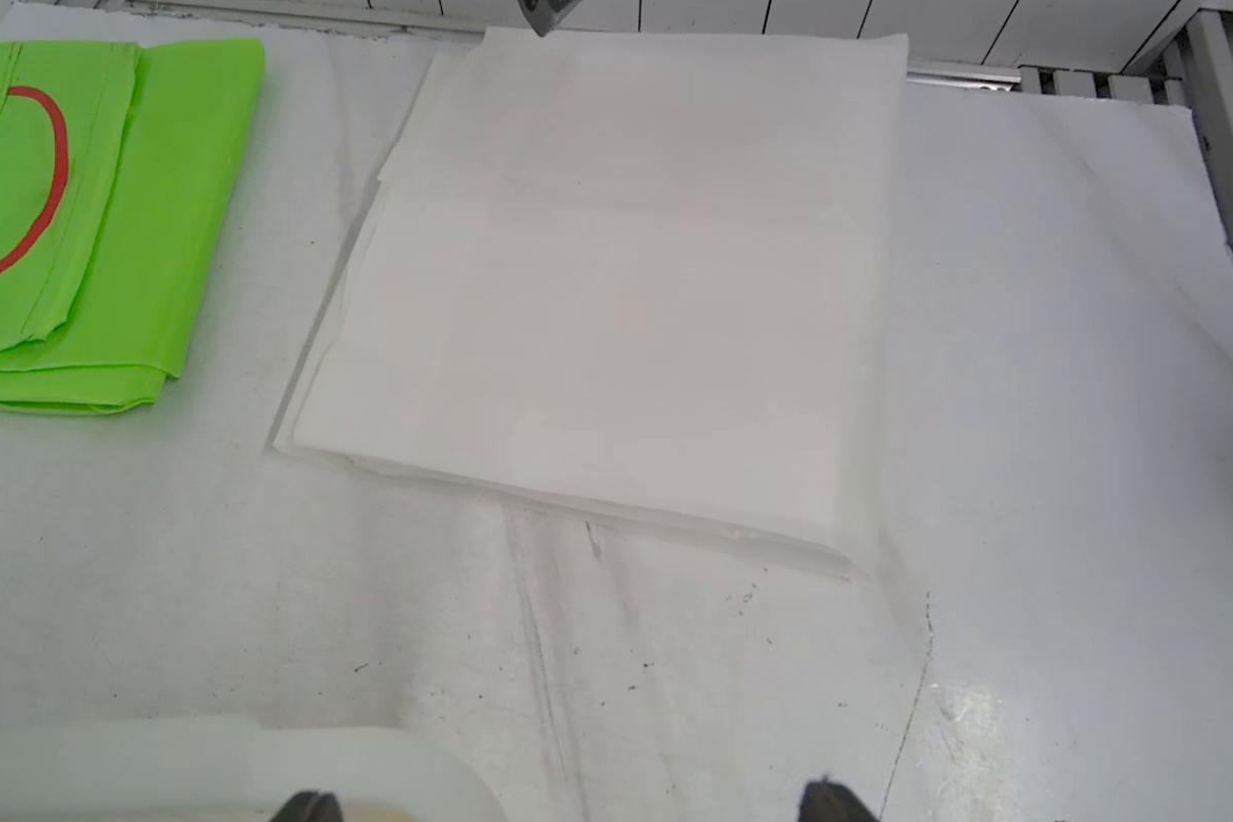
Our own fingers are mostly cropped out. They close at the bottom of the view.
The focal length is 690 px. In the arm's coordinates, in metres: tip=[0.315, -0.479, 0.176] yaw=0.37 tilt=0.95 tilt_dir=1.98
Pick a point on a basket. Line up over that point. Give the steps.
Basket: pixel (16, 770)
Where the gripper would land: (565, 807)
Error right in the image ≈ -0.125 m
Error up in the image ≈ 0.008 m
Image right, in the arm's axes = (cos(yaw), sin(yaw)) = (cos(0.37), sin(0.37)) = (0.932, 0.362)
Image up, in the arm's axes = (-sin(yaw), cos(yaw)) = (-0.362, 0.932)
Move = error right × image right + error up × image up = -0.125 × (0.932, 0.362) + 0.008 × (-0.362, 0.932) = (-0.119, -0.038) m
Target = tip + move = (0.315, -0.479) + (-0.119, -0.038) = (0.196, -0.517) m
Length of the move = √((-0.119)² + (-0.038)²) = 0.125 m
Lined up before moving (within 0.02 m)? 0.125 ≥ 0.02, so no
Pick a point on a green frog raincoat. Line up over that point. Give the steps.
Green frog raincoat: pixel (16, 235)
Where the gripper would land: (565, 807)
Error right in the image ≈ -0.257 m
Error up in the image ≈ 0.227 m
Image right, in the arm's axes = (cos(yaw), sin(yaw)) = (cos(0.37), sin(0.37)) = (0.932, 0.362)
Image up, in the arm's axes = (-sin(yaw), cos(yaw)) = (-0.362, 0.932)
Move = error right × image right + error up × image up = -0.257 × (0.932, 0.362) + 0.227 × (-0.362, 0.932) = (-0.322, 0.119) m
Target = tip + move = (0.315, -0.479) + (-0.322, 0.119) = (-0.007, -0.360) m
Length of the move = √((-0.322)² + 0.119²) = 0.343 m
Lined up before moving (within 0.02 m)? 0.343 ≥ 0.02, so no
